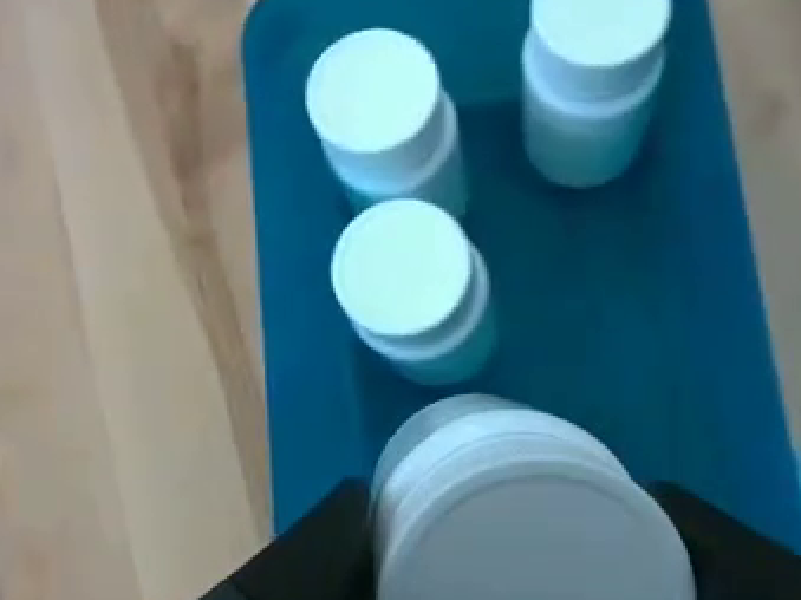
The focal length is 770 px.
1. Which side edge, right or left, would the cap at x=537, y=596 leave the frame through if it took the shortest horizontal path out?
right
2. Would the bottle at x=601, y=1 need a longer hook than the cap at x=537, y=596 to pull it in to the camera?
yes
3. If someone said the cap at x=537, y=596 is farther from the camera than the bottle at x=601, y=1, would they be wrong or right?
wrong
4. Which side of the cap at x=537, y=596 do I nudge, left or right, so it ends up closer to the middle of the image?
right
5. Looking from the bottom of the picture upward, is the cap at x=537, y=596 seen later than the bottle at x=601, y=1?
no
6. If someone accidentally deleted half the image and the bottle at x=601, y=1 vanished, which half went, left or right?
right
